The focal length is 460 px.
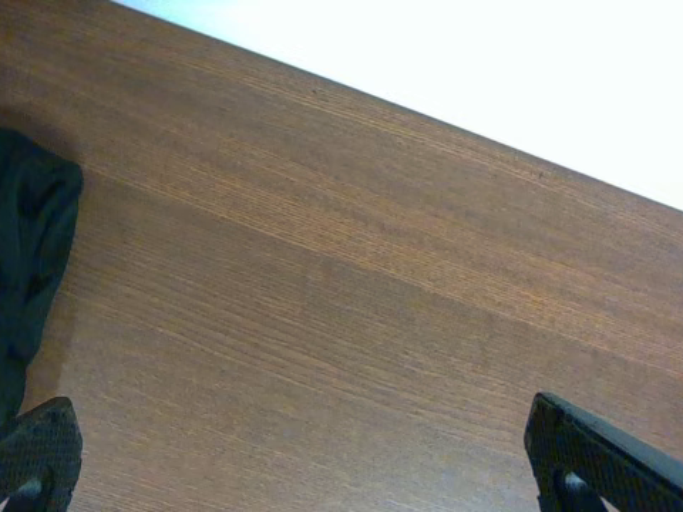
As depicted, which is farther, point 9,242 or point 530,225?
point 530,225

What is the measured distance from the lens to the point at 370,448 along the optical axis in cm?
36.2

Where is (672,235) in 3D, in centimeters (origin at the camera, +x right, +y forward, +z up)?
(29.9, 43.9, 1.9)

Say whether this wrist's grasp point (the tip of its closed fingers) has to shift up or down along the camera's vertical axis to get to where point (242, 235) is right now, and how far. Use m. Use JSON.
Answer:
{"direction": "up", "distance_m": 0.051}

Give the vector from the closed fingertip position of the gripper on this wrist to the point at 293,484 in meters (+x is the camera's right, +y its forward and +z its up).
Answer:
(-0.029, 0.253, -0.140)

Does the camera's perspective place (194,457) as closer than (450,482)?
Yes

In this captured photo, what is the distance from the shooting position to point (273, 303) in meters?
0.366

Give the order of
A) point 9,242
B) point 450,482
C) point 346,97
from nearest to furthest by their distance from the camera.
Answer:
point 9,242 → point 450,482 → point 346,97

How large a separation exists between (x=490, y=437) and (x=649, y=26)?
30.1cm

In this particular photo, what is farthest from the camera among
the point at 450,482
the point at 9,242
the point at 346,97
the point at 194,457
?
the point at 346,97

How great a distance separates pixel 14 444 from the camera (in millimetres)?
71

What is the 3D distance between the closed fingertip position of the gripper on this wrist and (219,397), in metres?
0.277

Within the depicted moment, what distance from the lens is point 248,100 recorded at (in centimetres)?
39.0

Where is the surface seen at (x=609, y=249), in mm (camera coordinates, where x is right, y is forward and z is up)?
(237, 425, 6)

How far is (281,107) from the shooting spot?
39.4 cm

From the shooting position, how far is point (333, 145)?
0.396m

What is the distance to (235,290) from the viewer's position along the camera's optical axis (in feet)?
1.190

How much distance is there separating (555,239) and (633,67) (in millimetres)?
156

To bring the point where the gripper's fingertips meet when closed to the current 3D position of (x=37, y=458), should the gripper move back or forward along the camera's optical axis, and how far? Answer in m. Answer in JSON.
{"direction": "back", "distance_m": 0.019}

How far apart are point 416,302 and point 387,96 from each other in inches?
7.09

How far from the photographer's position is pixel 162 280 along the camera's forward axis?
0.354m

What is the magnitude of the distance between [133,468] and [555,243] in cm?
39.0

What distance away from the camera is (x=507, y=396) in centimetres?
38.8

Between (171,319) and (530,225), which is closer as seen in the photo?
(171,319)

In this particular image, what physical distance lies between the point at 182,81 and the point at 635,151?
1.225ft

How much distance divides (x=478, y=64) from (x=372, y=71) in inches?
3.38

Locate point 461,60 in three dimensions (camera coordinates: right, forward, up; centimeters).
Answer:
(8.6, 33.9, 14.1)
